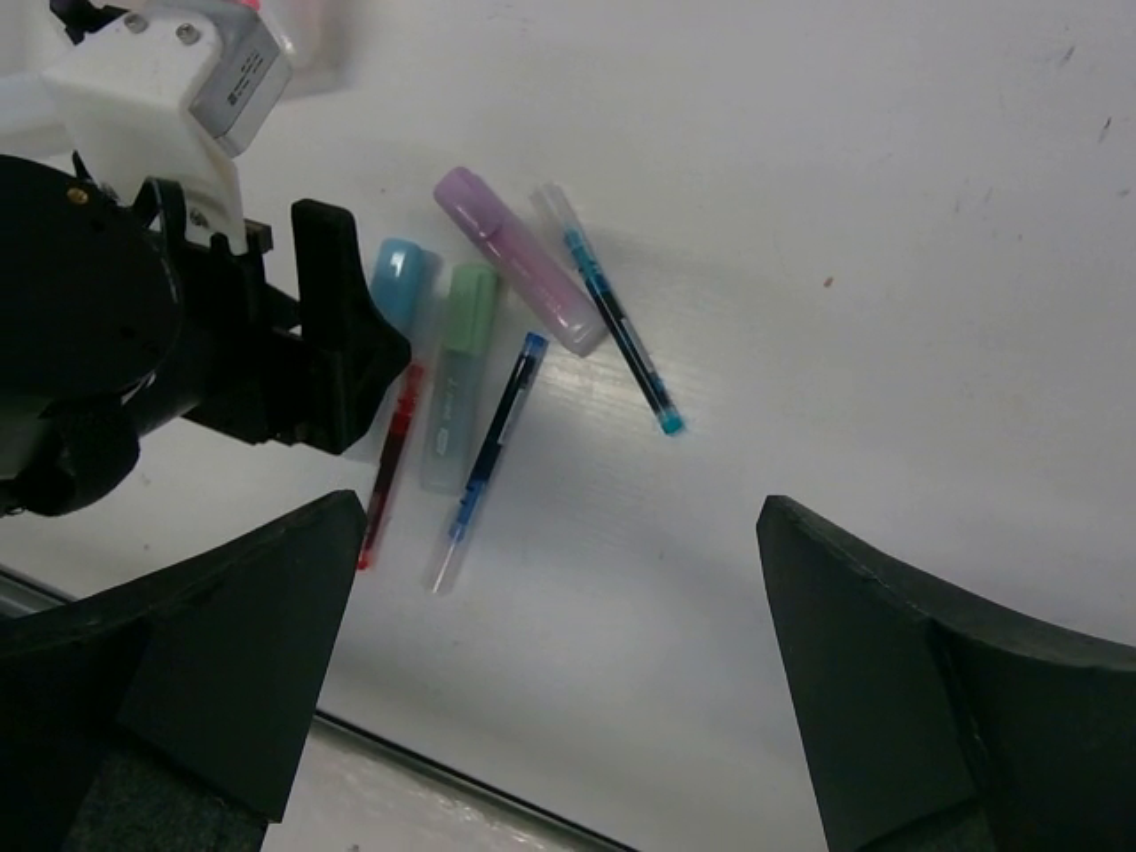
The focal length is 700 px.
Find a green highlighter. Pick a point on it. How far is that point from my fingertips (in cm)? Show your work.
Where the fingertips would meet: at (556, 510), depth: about 14.9 cm
Green highlighter: at (471, 306), depth: about 35.1 cm
Ahead = object depth - fingertip depth = 35.1 - 14.9 = 20.2 cm
Right of the fingertips: about -5.1 cm
Down from the fingertips: about -7.7 cm
Total distance = sqrt(ahead^2 + right^2 + down^2) = sqrt(20.2^2 + (-5.1)^2 + (-7.7)^2) = 22.2 cm
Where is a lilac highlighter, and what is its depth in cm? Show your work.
Location: (474, 208)
Edges: (448, 176), (595, 344)
Apparent size = sqrt((595 - 448)^2 + (344 - 176)^2) = 223 px
Actual size: about 11.7 cm
Depth = focal length * actual size / apparent size = 700 * 11.7 / 223 = 36.7 cm
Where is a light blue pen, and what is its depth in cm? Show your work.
Location: (551, 199)
Edges: (542, 187), (681, 430)
Apparent size = sqrt((681 - 542)^2 + (430 - 187)^2) = 280 px
Actual size: about 14.3 cm
Depth = focal length * actual size / apparent size = 700 * 14.3 / 280 = 35.8 cm
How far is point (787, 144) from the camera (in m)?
0.33
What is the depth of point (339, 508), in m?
0.14
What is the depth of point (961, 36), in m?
0.31
